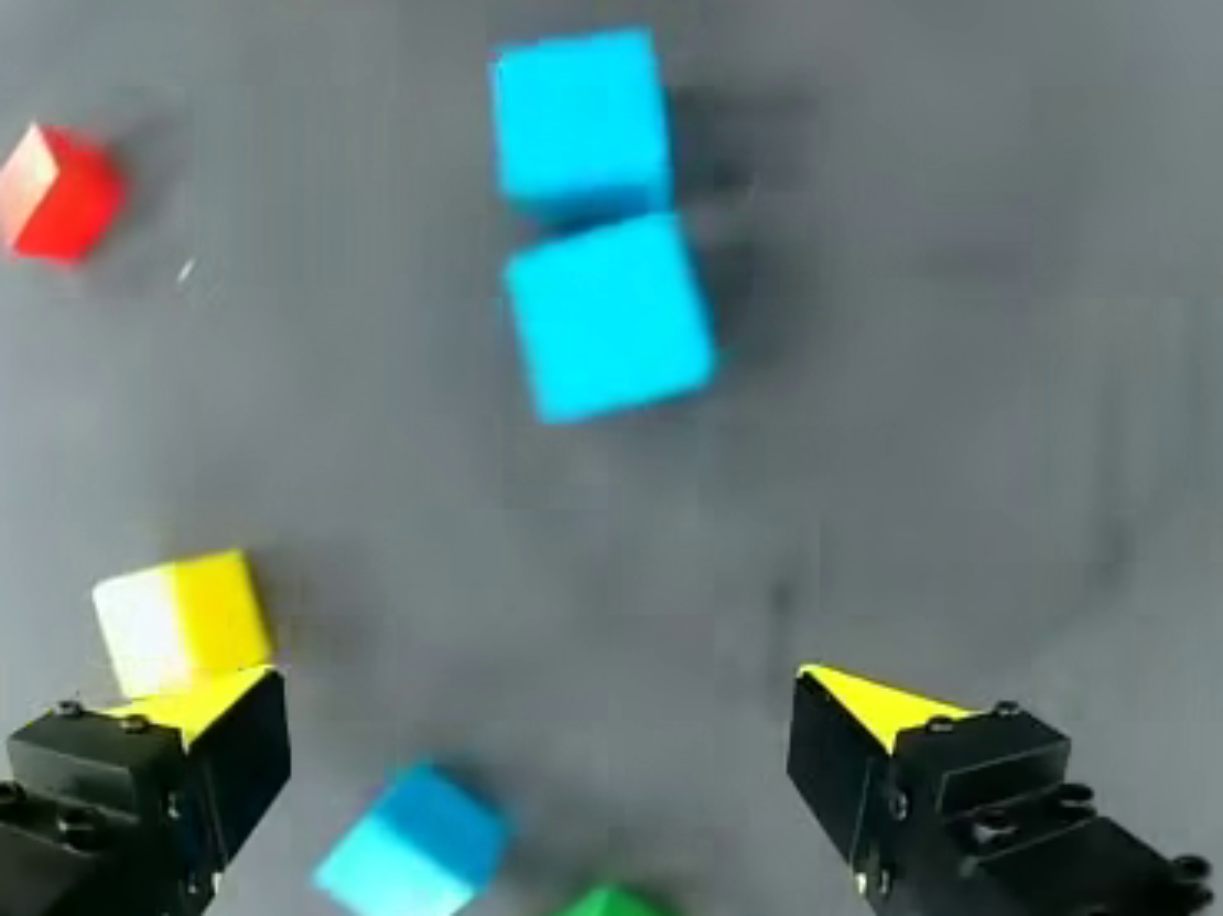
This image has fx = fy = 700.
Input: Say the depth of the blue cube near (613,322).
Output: 12.2 centimetres, roughly.
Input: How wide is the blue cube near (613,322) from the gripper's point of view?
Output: 3.3 centimetres or so.
